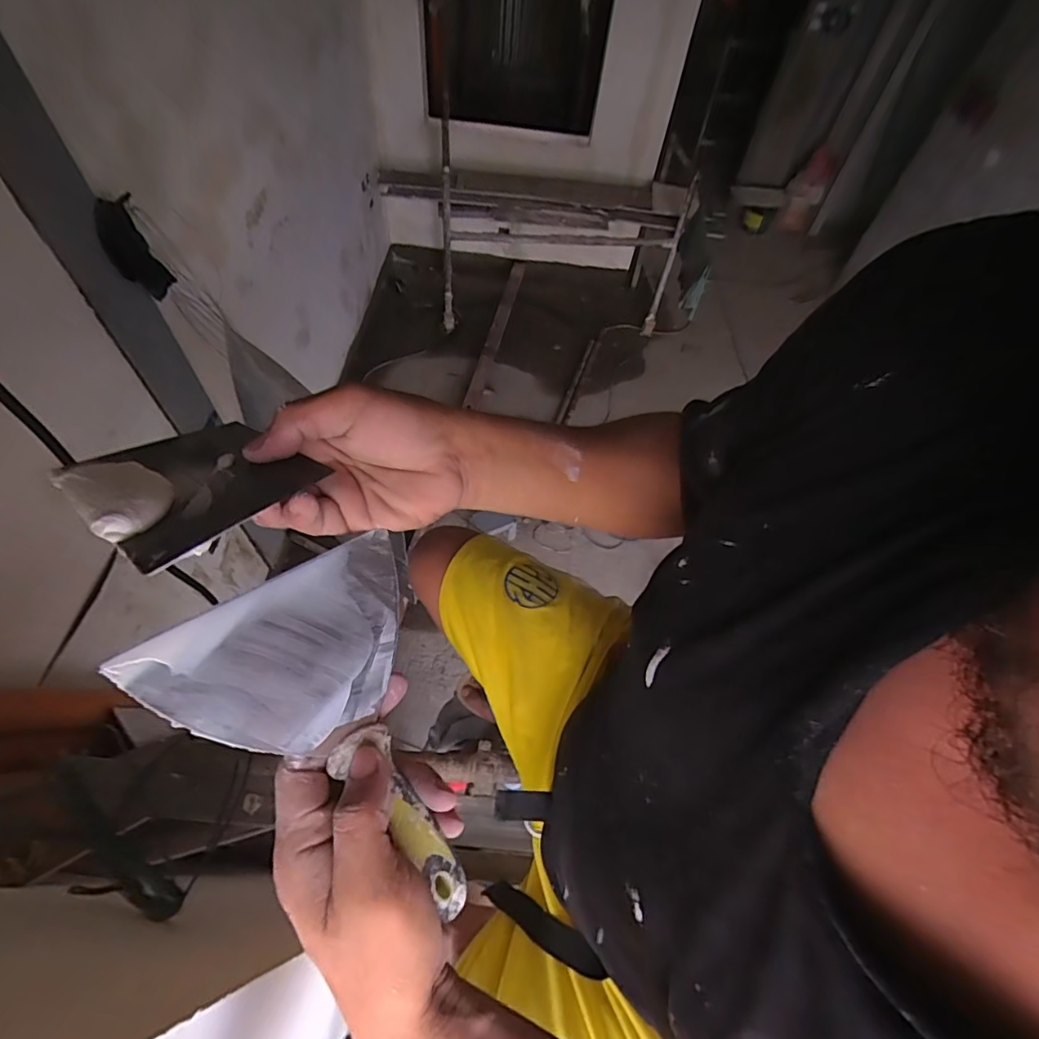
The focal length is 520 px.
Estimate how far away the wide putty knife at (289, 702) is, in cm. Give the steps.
Edges: (108, 660), (461, 911)
Real span across the view ≈ 21.9 cm
Apparent span = √((461 − 108)² + (911 − 660)²) = 433 px
Depth = focal length × real span / apparent span = 520 × 21.9 / 433 = 26.3 cm
